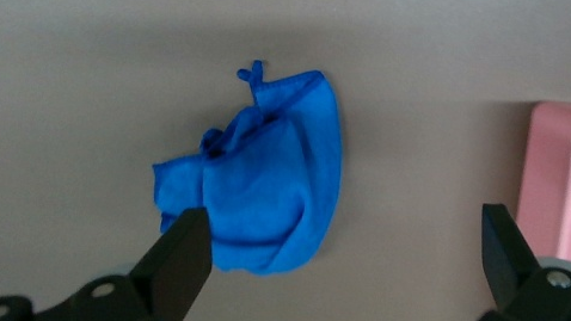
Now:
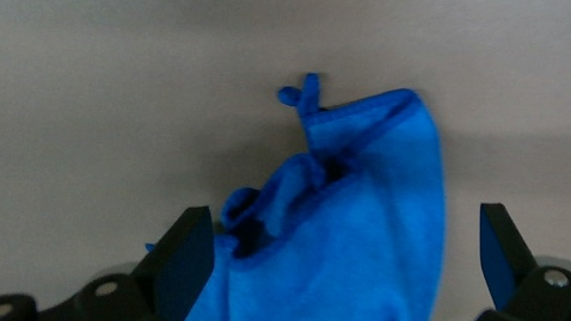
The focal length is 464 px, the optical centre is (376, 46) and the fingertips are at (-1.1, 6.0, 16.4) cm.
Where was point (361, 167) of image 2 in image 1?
[286, 117]
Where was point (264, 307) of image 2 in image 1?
[223, 192]
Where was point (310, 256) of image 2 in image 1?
[252, 167]
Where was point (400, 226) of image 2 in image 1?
[310, 152]
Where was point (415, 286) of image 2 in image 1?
[318, 190]
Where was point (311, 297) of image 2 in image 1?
[252, 190]
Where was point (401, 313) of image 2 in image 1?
[307, 202]
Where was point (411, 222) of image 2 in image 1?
[317, 151]
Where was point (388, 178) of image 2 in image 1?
[304, 124]
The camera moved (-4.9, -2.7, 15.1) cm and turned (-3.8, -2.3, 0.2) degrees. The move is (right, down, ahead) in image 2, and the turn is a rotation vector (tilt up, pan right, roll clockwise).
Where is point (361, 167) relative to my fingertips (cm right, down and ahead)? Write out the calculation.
Same point in image 1: (286, 117)
Lens distortion: small
Corrected for the turn = (286, 117) rotated by (3.8, 2.3, -0.2) degrees = (306, 86)
Parallax in y = 86 - 167 = -81 px
Pixels from centre = 86 - 46 = 40 px
Depth = (focal length * move down - pixels from centre * move ahead) / parallax = (464 * (-2.7) - 40 * 15.1) / (-81) = (-1252.8 - 604) / (-81) = -1856.8 / (-81) = 22.9 cm
Right of the camera = (x - centre x) * depth / focal length = (361 - 376) * 22.9 / 464 = -0.7 cm
Down from the camera = (y - centre y) * depth / focal length = (167 - 46) * 22.9 / 464 = 6.0 cm
Offset = (right, down, depth) - fingertips = (-0.7, 6.0, 22.9) - (-1.1, 6.0, 16.4) = (0.4, 0.0, 6.5) cm
Would the fingertips close on that exact spot? no
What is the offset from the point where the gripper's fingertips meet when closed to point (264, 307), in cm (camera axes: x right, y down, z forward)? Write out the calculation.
Same point in image 1: (223, 192)
Lens distortion: small
Corrected for the turn = (223, 192) rotated by (3.8, 2.3, -0.2) degrees = (246, 158)
Parallax in y = 158 - 307 = -149 px
Pixels from centre = 158 - 46 = 112 px
Depth = (focal length * move down - pixels from centre * move ahead) / parallax = (464 * (-2.7) - 112 * 15.1) / (-149) = (-1252.8 - 1691.2) / (-149) = -2944 / (-149) = 19.8 cm
Right of the camera = (x - centre x) * depth / focal length = (264 - 376) * 19.8 / 464 = -4.8 cm
Down from the camera = (y - centre y) * depth / focal length = (307 - 46) * 19.8 / 464 = 11.1 cm
Offset = (right, down, depth) - fingertips = (-4.8, 11.1, 19.8) - (-1.1, 6.0, 16.4) = (-3.7, 5.1, 3.4) cm
Would the fingertips close on that exact spot? no
